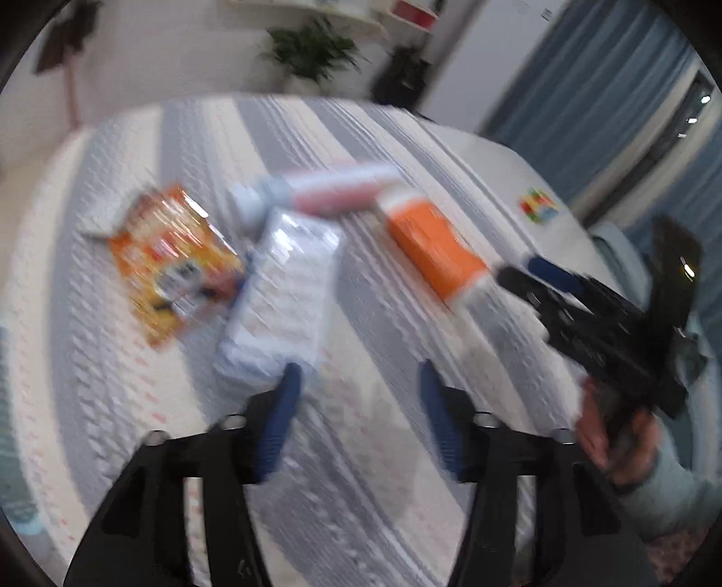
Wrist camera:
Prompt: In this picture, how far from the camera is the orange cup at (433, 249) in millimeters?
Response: about 224 mm

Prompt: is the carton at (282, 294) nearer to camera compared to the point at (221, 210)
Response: yes

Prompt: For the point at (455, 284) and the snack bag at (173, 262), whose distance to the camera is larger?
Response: the point at (455, 284)

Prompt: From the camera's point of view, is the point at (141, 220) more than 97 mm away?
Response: yes

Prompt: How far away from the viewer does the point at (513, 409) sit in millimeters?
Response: about 208 mm

